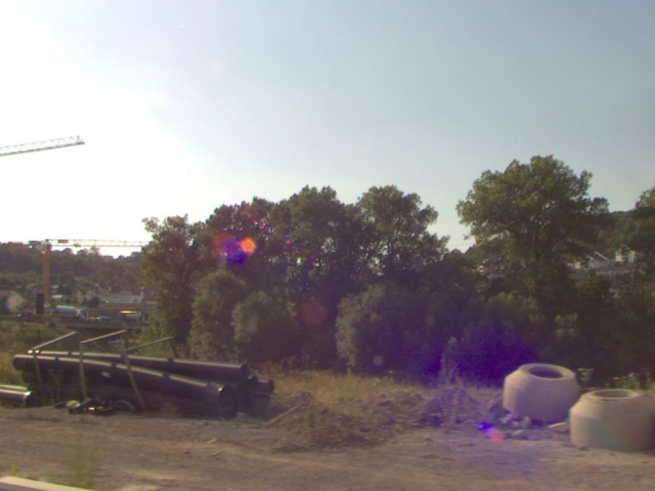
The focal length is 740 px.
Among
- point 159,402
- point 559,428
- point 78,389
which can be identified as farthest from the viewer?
point 78,389

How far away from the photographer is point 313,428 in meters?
11.7

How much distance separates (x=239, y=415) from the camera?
1344 centimetres

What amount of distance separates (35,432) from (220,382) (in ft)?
11.7

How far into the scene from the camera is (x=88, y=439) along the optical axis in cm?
1101

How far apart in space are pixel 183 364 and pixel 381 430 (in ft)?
16.3

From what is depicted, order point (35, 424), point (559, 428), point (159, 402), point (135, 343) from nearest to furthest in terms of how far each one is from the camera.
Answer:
point (559, 428) < point (35, 424) < point (159, 402) < point (135, 343)

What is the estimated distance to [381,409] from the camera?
1330 centimetres

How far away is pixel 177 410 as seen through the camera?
46.8 ft

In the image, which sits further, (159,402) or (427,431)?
(159,402)

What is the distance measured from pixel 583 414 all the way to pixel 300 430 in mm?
4349

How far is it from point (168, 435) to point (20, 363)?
7.10m

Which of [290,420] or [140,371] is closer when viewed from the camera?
[290,420]

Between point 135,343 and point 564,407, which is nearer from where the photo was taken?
point 564,407

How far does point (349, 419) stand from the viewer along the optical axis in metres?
11.7

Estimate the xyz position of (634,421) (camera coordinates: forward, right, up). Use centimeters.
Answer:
(1016, 432, -237)

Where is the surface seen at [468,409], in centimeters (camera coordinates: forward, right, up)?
(1262, 246, -273)

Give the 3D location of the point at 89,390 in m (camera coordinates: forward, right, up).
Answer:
(15.80, -5.04, -2.97)

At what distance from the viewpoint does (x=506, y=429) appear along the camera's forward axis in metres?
11.9

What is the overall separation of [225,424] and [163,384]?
88.6 inches

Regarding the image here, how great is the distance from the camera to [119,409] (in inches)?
595

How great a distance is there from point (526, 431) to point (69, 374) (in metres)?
10.1

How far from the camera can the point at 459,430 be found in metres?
12.0
